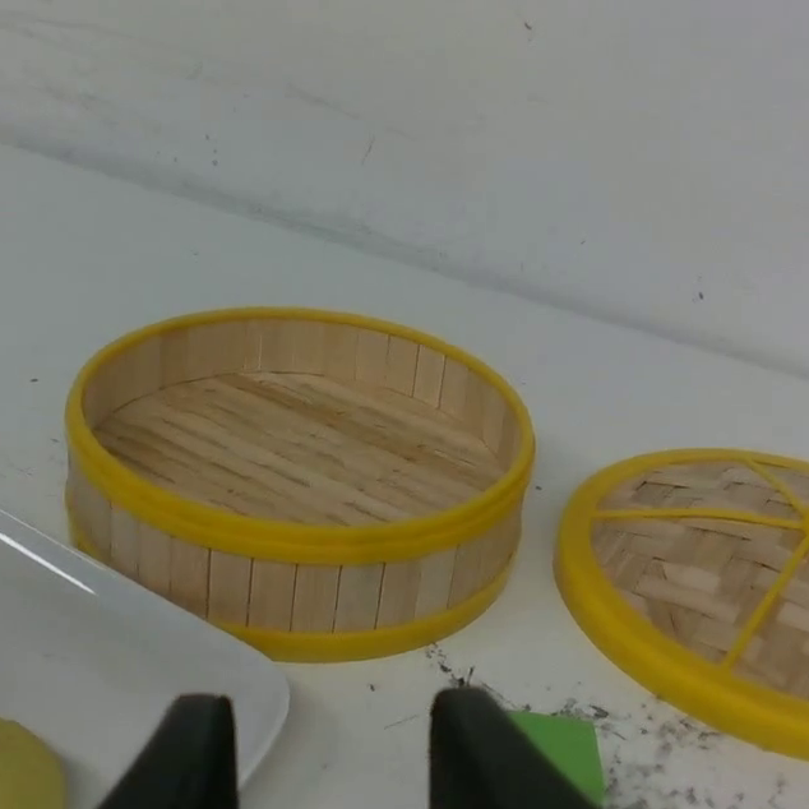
the basket at [304, 442] est. width: 205 mm
depth of the basket at [304, 442]: 591 mm
